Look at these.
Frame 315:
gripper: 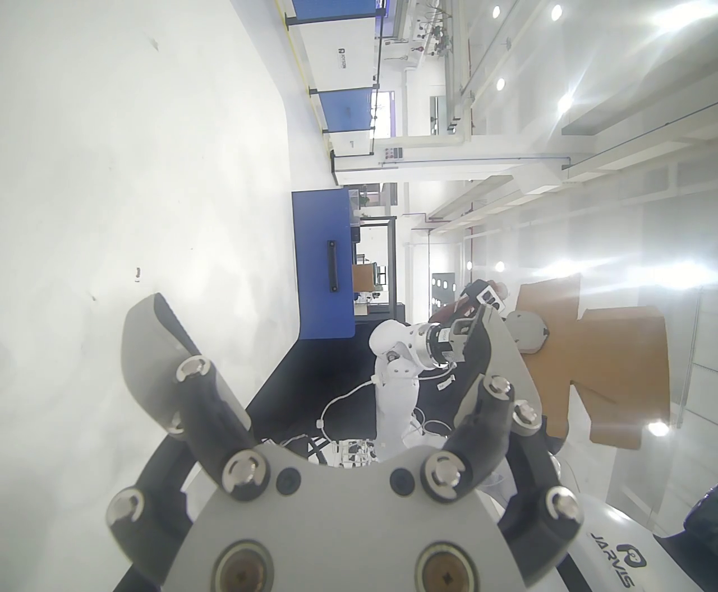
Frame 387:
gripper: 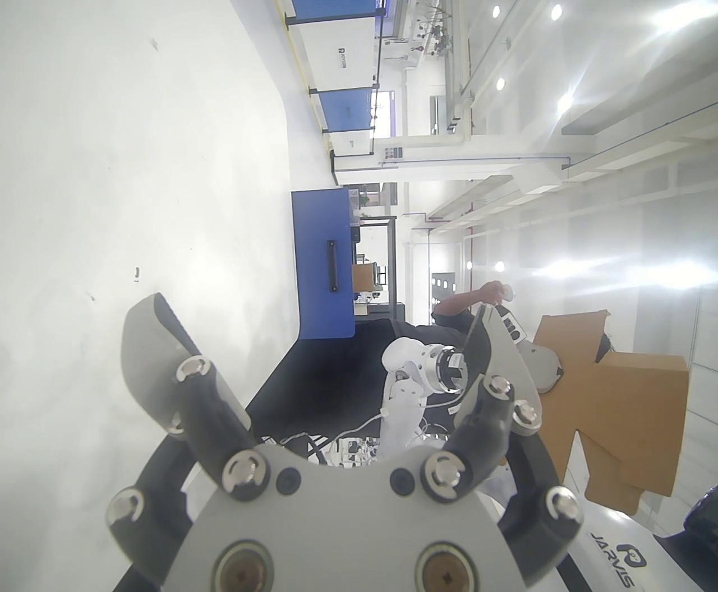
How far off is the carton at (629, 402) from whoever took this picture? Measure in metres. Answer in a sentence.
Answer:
The carton at (629, 402) sits 0.23 metres from the camera.
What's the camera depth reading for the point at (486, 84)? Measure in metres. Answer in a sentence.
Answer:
The z-distance from the camera to the point at (486, 84) is 4.99 metres.
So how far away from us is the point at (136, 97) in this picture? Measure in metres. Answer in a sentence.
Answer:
From the viewpoint of this photo, the point at (136, 97) is 0.21 metres away.
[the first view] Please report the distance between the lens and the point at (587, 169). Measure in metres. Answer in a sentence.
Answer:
The camera depth at the point at (587, 169) is 4.61 metres.
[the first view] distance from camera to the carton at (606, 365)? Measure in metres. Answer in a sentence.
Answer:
Judging by eye, the carton at (606, 365) is 0.26 metres from the camera.
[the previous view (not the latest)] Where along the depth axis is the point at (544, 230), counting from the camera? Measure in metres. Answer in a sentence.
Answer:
The range from the camera to the point at (544, 230) is 5.92 metres.
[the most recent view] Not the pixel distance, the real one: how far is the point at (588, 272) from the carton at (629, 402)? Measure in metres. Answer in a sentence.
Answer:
Measured point to point, the point at (588, 272) and the carton at (629, 402) are 6.64 metres apart.
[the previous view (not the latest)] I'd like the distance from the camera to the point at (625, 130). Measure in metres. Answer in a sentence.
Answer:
The distance from the camera to the point at (625, 130) is 3.97 metres.
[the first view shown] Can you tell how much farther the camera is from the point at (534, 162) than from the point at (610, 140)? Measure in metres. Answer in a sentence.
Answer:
The point at (534, 162) is farther from the camera than the point at (610, 140) by 1.04 metres.
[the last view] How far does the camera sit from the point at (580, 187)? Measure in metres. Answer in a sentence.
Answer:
The depth of the point at (580, 187) is 5.04 metres.
